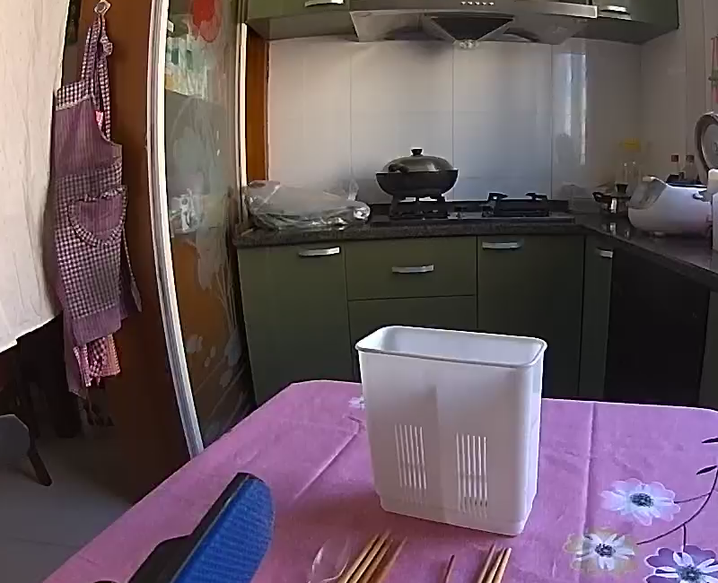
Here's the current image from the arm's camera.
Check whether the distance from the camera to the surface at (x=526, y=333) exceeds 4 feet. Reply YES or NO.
YES
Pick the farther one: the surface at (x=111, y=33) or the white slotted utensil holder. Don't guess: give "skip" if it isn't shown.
the surface at (x=111, y=33)
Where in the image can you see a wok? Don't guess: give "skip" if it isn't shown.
(x=417, y=177)
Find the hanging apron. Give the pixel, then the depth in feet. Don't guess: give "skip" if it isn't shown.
(x=92, y=239), 5 feet
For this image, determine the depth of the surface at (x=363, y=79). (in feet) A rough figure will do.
8 feet
